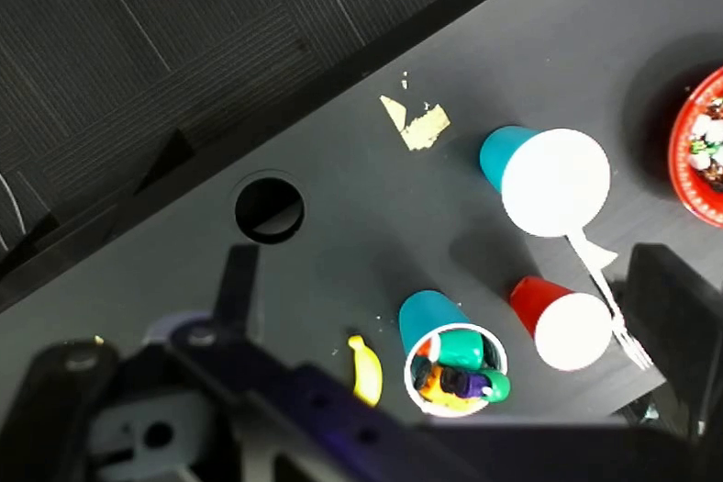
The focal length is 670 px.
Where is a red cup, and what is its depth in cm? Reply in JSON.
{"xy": [563, 317], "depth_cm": 63.8}
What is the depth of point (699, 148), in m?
0.70
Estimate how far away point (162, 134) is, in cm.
144.2
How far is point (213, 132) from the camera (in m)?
1.45
